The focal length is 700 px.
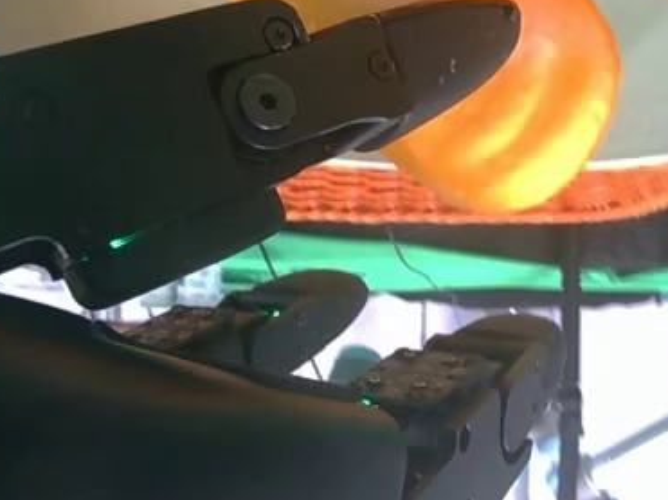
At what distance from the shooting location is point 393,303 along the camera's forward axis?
1.876m

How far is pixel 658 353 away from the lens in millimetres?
1767

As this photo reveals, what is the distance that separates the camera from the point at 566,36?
0.413 ft

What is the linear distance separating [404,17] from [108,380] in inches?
2.49

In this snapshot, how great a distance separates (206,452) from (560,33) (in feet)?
0.328

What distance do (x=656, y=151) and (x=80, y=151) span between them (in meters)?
0.182

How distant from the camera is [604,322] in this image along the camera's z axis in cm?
172.6

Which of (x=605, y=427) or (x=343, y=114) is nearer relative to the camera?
(x=343, y=114)

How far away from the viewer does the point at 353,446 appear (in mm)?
74

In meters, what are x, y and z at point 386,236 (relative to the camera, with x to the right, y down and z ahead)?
(0.066, -0.017, 0.875)

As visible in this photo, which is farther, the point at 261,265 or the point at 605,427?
the point at 605,427

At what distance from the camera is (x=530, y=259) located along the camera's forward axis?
2.828ft

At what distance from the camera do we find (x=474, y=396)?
112 mm

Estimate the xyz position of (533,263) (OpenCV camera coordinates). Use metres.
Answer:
(0.252, 0.017, 0.863)

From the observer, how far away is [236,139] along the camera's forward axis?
83 millimetres

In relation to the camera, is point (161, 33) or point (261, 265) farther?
point (261, 265)
